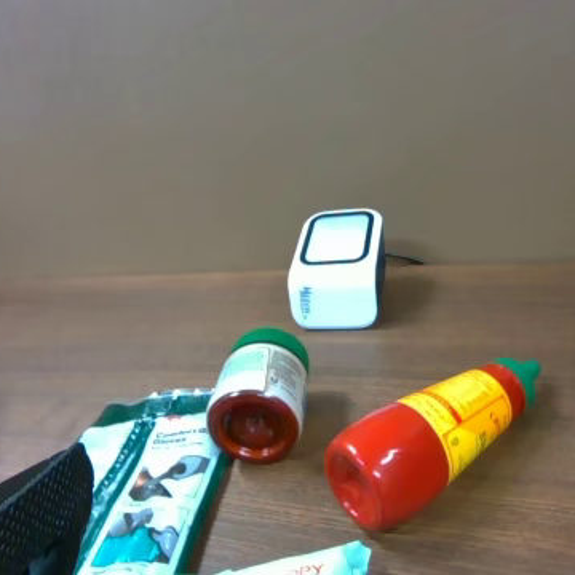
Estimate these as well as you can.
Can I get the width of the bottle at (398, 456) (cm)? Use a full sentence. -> A gripper closing on the bottle at (398, 456) needs an opening of about 5.1 cm.
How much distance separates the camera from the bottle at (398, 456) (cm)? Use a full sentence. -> The bottle at (398, 456) has a depth from the camera of 27.6 cm.
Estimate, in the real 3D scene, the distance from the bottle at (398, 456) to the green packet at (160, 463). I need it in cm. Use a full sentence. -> A straight line from the bottle at (398, 456) to the green packet at (160, 463) would be 17.8 cm long.
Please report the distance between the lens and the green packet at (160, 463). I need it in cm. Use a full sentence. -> From the viewpoint of this photo, the green packet at (160, 463) is 35.7 cm away.
